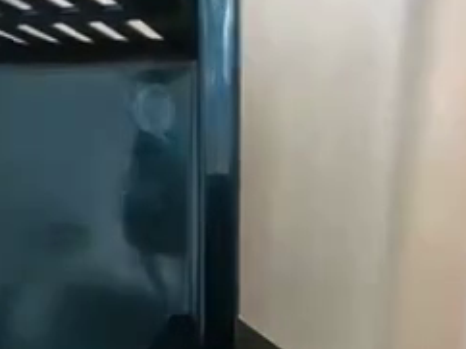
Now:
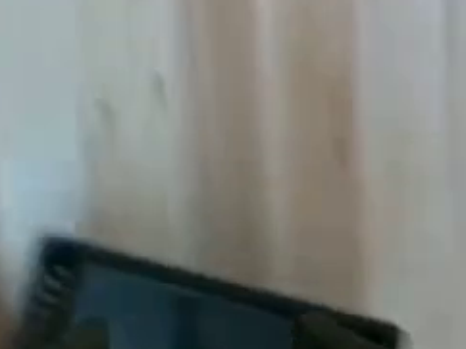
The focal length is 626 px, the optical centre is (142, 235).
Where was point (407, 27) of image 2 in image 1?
out of view
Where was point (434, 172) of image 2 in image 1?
out of view
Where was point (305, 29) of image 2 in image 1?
out of view
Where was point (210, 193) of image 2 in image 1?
out of view
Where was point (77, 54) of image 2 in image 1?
out of view
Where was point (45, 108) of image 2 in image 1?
out of view
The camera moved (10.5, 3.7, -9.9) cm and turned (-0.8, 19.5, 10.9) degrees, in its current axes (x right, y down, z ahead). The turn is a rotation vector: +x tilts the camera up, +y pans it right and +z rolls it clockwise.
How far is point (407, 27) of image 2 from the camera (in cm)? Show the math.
Match in image 1: out of view, so can't triangulate
Depth by eye: about 29.6 cm
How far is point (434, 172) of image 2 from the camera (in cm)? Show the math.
Match in image 1: out of view, so can't triangulate
Depth by eye: about 30.3 cm
